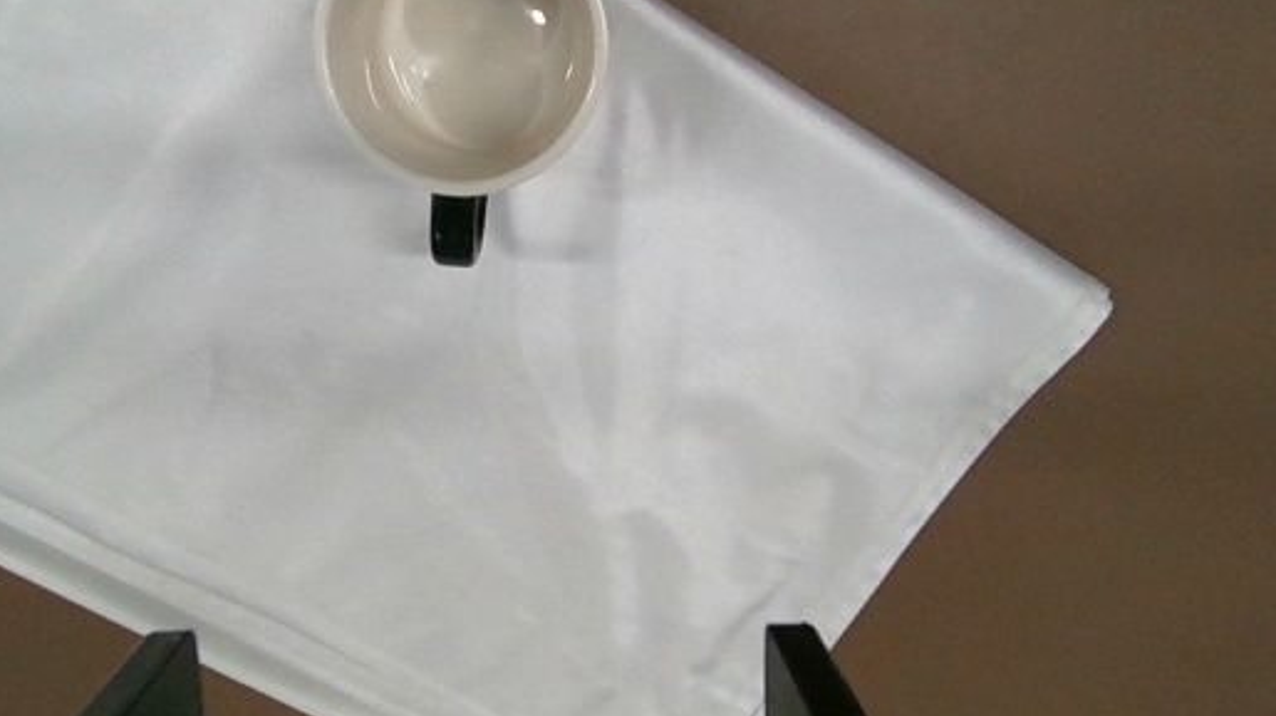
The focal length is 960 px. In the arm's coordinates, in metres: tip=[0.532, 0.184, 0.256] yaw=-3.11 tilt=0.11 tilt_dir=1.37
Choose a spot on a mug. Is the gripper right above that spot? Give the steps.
Mug: pixel (462, 33)
Spot straight below the gripper: (532, 300)
Error right in the image ≈ -0.027 m
Error up in the image ≈ 0.111 m
Image right, in the arm's axes = (cos(yaw), sin(yaw)) = (cos(-3.11), sin(-3.11)) = (-1.000, -0.032)
Image up, in the arm's axes = (-sin(yaw), cos(yaw)) = (0.032, -1.000)
Move = error right · image right + error up · image up = -0.027 · (-1.000, -0.032) + 0.111 · (0.032, -1.000) = (0.031, -0.110) m
Goal = tip + move = (0.532, 0.184) + (0.031, -0.110) = (0.563, 0.074) m
Distance to move = √(0.031² + (-0.110)²) = 0.114 m
Lined up (within 0.02 m)? 0.114 ≥ 0.02, so no
